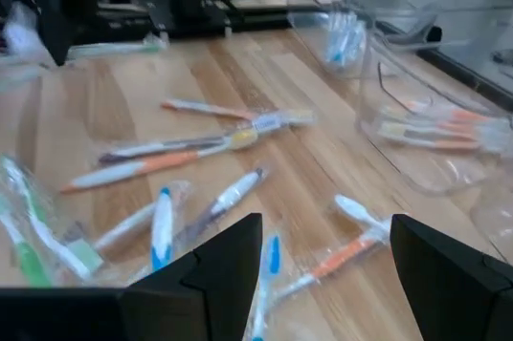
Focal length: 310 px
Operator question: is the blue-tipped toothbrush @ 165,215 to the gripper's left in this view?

yes

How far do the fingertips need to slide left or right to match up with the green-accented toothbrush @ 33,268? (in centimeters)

17.8 centimeters left

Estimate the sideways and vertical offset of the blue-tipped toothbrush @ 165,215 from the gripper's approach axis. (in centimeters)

11.3 centimeters left, 5.8 centimeters down

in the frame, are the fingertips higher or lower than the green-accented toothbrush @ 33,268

higher

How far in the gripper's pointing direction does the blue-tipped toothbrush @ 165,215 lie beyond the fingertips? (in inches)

~4.5 inches

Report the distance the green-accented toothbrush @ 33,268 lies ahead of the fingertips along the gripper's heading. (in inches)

~2.5 inches

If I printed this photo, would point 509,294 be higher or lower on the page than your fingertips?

lower

